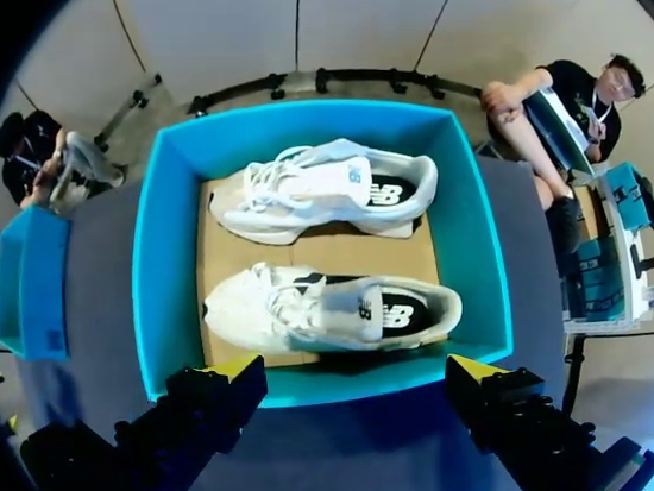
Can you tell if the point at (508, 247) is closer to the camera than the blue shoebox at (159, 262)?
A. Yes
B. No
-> B.
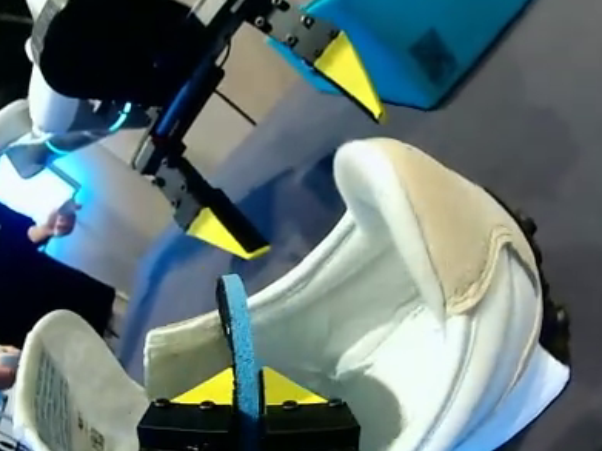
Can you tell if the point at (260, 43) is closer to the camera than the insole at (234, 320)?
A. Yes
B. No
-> B.
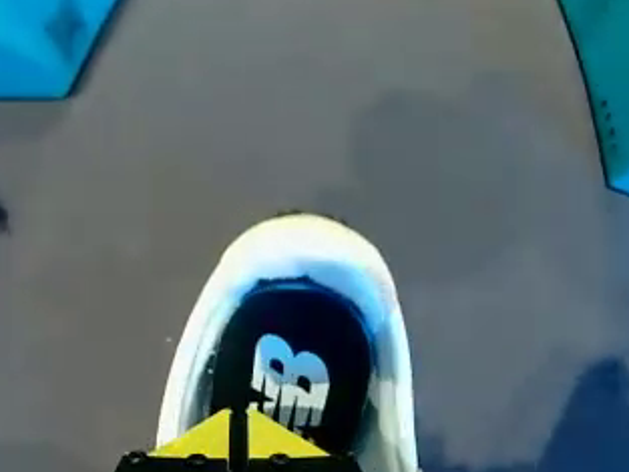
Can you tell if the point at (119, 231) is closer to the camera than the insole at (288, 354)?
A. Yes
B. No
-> B.
